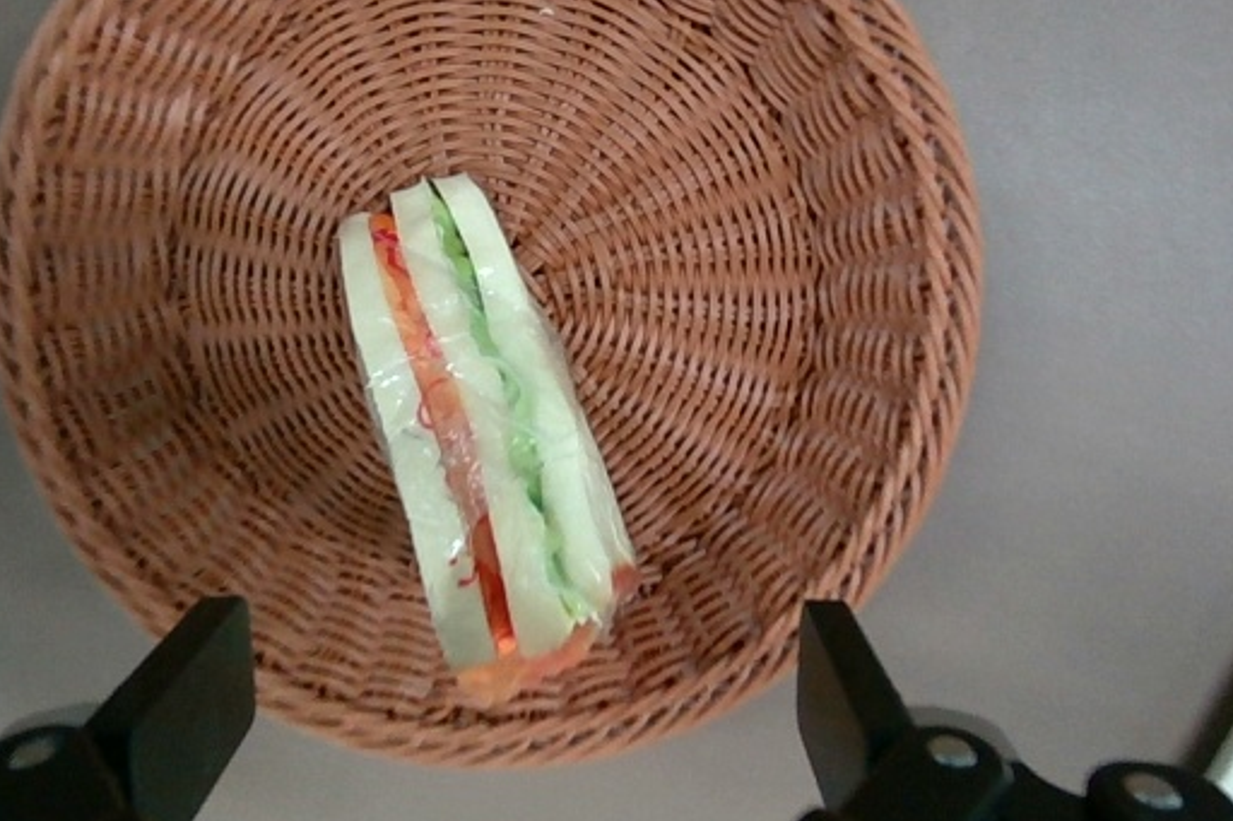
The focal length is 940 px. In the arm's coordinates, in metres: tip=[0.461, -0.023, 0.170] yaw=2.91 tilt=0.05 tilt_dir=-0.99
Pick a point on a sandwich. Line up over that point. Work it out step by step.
Sandwich: at (480, 436)
Where the gripper would land: (560, 496)
Offset right in the image ≈ -0.021 m
Offset up in the image ≈ 0.011 m
Image right, in the arm's axes = (cos(yaw), sin(yaw)) = (cos(2.91), sin(2.91)) = (-0.973, 0.230)
Image up, in the arm's axes = (-sin(yaw), cos(yaw)) = (-0.230, -0.973)
Move = offset right × image right + offset up × image up = -0.021 × (-0.973, 0.230) + 0.011 × (-0.230, -0.973) = (0.018, -0.016) m
Goal = tip + move = (0.461, -0.023) + (0.018, -0.016) = (0.479, -0.039) m
Length of the move = √(0.018² + (-0.016)²) = 0.024 m
Lined up to begin with (within 0.02 m)? 0.024 ≥ 0.02, so no
